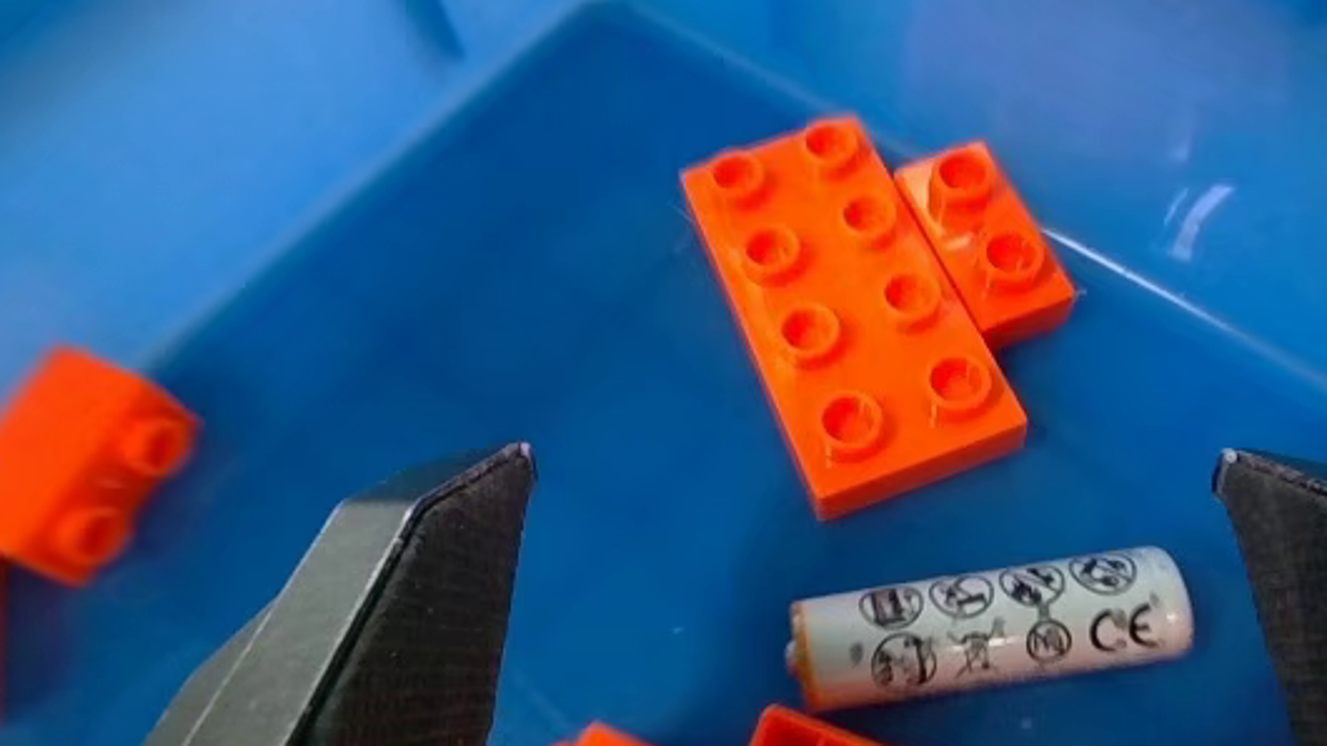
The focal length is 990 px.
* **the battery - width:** 1.5 cm
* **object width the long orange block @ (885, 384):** 3.1 cm
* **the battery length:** 5.1 cm
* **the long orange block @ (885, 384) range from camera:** 14.5 cm
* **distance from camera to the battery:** 12.7 cm
